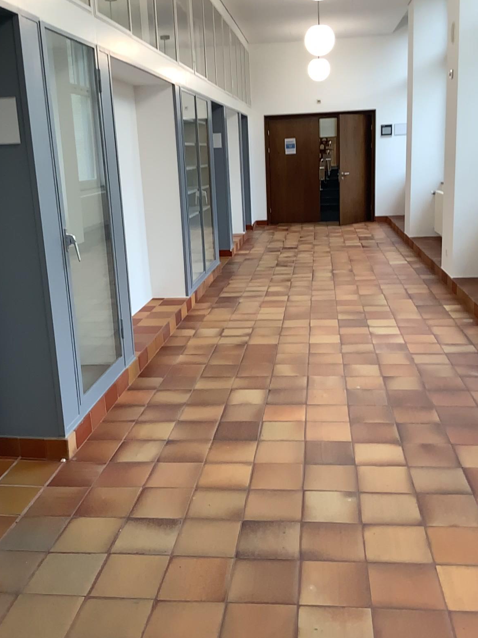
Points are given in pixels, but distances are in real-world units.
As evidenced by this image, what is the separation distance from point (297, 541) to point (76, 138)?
287 centimetres

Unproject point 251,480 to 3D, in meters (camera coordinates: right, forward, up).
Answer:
(0.06, 3.10, -0.75)

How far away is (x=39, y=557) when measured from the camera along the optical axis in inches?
101

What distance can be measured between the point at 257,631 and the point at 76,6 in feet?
10.6

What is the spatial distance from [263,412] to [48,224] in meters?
1.63

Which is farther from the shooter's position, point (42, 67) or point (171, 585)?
point (42, 67)

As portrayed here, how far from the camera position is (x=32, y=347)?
3327 mm

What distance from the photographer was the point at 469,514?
8.94 ft

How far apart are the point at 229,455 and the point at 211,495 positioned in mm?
398

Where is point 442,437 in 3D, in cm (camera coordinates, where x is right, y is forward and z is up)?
(106, 344, -62)

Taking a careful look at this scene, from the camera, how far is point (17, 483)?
3146mm

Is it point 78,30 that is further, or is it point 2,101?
point 78,30

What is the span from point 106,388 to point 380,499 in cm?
196

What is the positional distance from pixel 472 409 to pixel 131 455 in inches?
76.4

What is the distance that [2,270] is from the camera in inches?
127

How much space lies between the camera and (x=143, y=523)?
9.11 ft

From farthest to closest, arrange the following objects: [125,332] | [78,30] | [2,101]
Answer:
[125,332] → [78,30] → [2,101]

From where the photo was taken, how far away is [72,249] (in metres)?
3.97

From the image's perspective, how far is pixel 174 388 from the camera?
4.33 metres

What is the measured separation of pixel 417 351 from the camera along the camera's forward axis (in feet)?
15.7

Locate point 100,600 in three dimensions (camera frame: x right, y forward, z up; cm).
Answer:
(-48, 233, -98)

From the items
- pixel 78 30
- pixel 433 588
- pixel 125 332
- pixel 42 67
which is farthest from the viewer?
pixel 125 332
